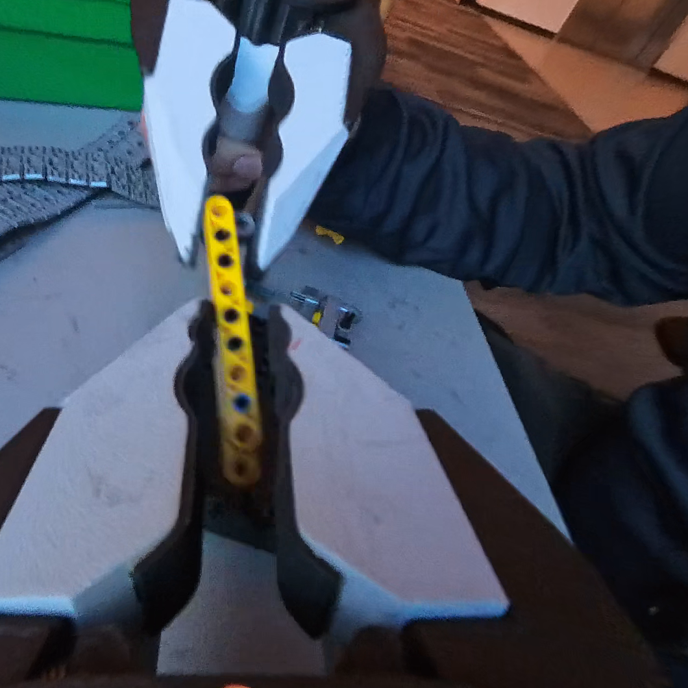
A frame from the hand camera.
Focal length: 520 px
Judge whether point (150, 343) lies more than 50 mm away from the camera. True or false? true
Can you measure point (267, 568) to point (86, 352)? Approximately 127 mm.
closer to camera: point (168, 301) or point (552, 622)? Point (552, 622) is nearer the lens.
